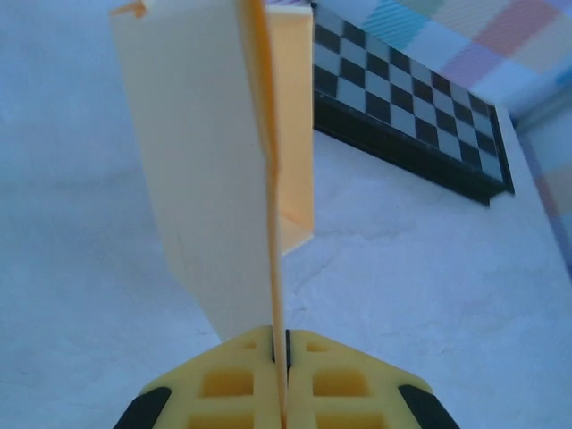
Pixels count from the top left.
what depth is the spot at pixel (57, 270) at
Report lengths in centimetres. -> 25.4cm
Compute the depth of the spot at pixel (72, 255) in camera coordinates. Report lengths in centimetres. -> 26.3cm
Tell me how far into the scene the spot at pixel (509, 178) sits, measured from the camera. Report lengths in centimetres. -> 50.1cm
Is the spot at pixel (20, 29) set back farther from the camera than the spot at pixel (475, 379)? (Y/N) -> N
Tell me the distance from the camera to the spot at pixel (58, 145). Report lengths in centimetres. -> 29.1cm
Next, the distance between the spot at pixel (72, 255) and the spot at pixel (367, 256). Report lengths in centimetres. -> 28.1cm
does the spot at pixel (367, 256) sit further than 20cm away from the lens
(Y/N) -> Y
